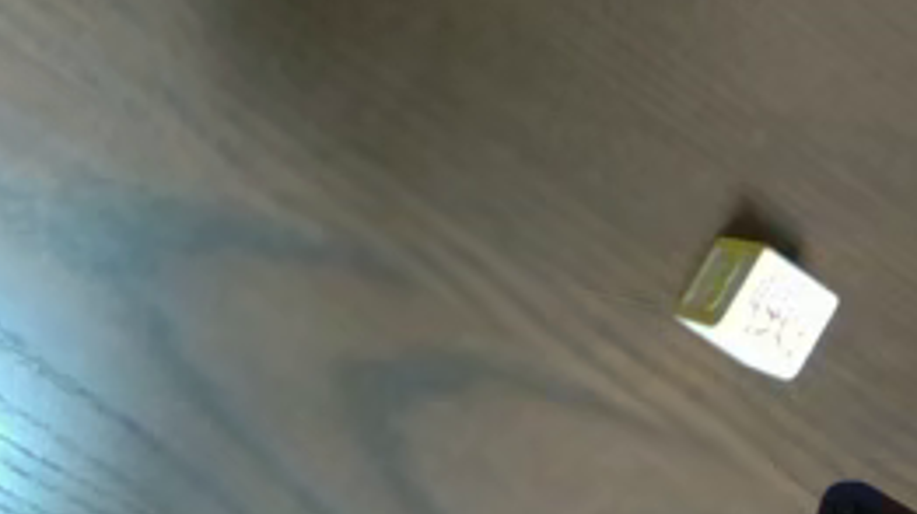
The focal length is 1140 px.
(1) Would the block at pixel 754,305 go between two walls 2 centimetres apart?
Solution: no
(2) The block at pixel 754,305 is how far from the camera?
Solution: Somewhere near 340 millimetres.
